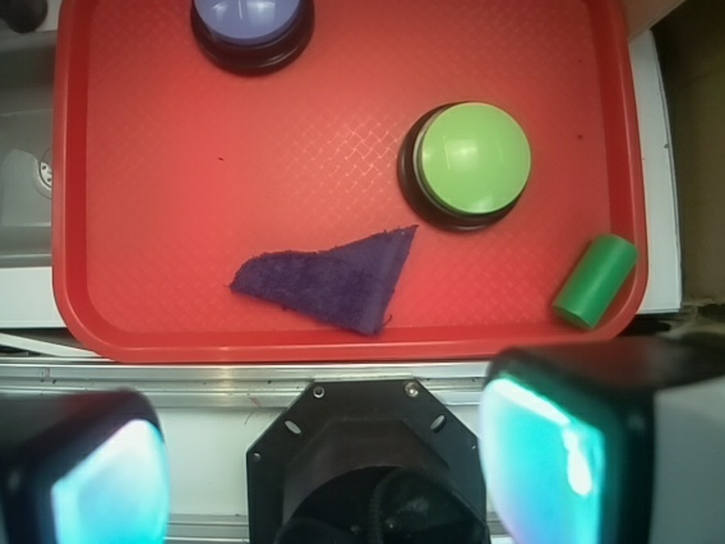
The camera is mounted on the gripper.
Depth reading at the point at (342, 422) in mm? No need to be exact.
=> 267
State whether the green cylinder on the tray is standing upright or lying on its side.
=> lying on its side
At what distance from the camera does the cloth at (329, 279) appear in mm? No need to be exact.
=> 279
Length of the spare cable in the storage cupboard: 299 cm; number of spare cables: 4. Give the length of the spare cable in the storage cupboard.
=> 299 cm
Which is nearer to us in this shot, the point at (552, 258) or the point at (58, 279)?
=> point at (58, 279)
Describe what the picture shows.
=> A red tray holds a purple piece of cloth, a green cylinder and two round domed buttons, one lime green and one lavender, with blurry gripper fingers in the foreground.
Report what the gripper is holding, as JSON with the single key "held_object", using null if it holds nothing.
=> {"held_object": null}
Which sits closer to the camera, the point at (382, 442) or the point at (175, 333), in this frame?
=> point at (382, 442)
